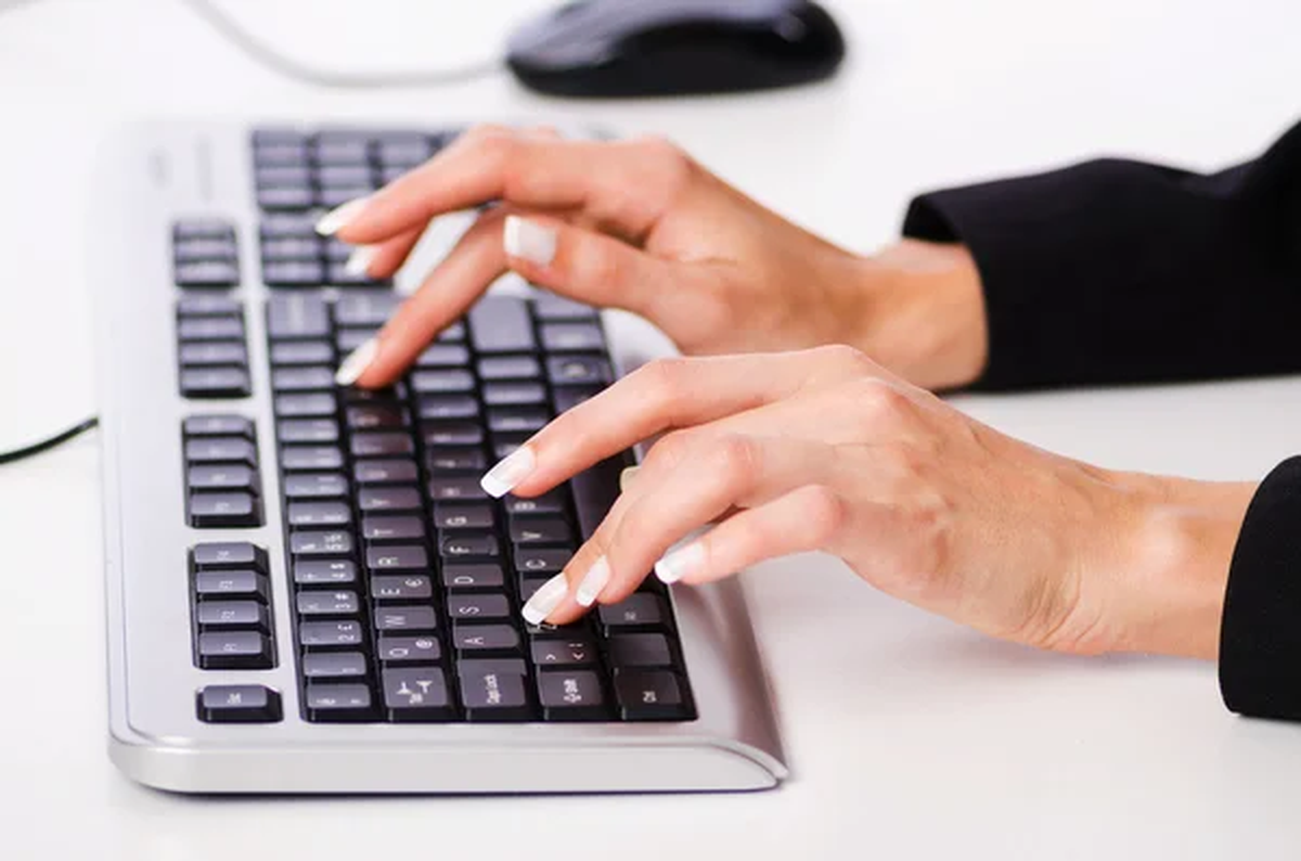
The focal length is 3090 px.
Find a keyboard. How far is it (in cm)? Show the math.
Location: (369, 512)
Opposite edges: (102, 168), (590, 786)
Span in pixels = sqrt((590 - 102)**2 + (786 - 168)**2) = 787 px
Real span ~ 20.9 cm
Depth = focal length * real span / span in pixels = 3090 * 20.9 / 787 = 82.1 cm
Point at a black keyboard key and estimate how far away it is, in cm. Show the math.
Location: (239, 705)
Opposite edges: (200, 703), (280, 708)
Span in pixels = sqrt((280 - 200)**2 + (708 - 703)**2) = 80 px
Real span ~ 2.0 cm
Depth = focal length * real span / span in pixels = 3090 * 2.0 / 80 = 77.2 cm
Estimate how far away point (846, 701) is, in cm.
80.2
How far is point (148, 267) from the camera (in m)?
0.944
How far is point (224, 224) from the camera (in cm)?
97.1
